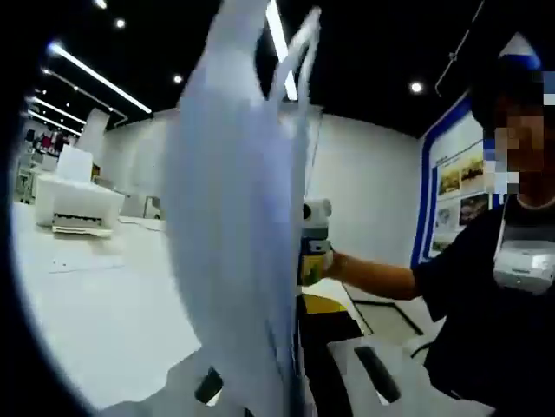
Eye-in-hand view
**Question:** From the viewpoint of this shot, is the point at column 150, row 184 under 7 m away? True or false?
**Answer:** True.

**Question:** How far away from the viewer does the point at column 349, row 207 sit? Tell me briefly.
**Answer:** The point at column 349, row 207 appears at a camera distance of 2.23 m.

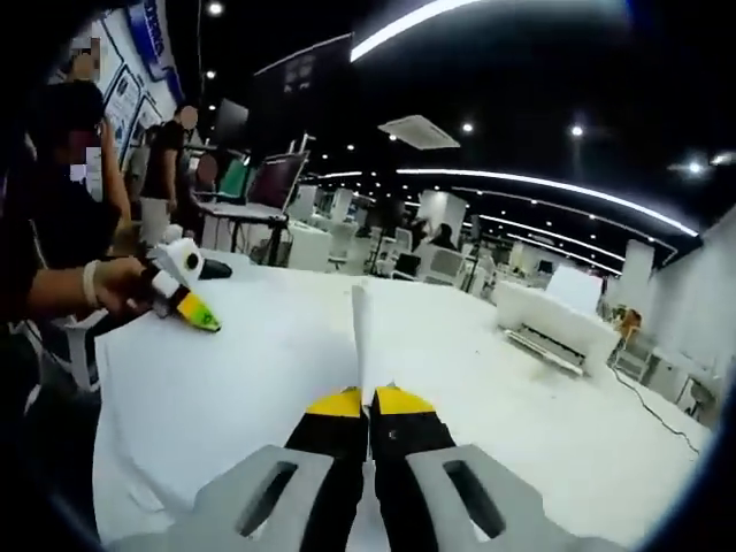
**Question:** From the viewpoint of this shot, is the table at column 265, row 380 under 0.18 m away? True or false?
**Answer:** False.

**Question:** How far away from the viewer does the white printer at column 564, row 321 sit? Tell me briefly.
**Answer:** The white printer at column 564, row 321 appears at a camera distance of 0.50 m.

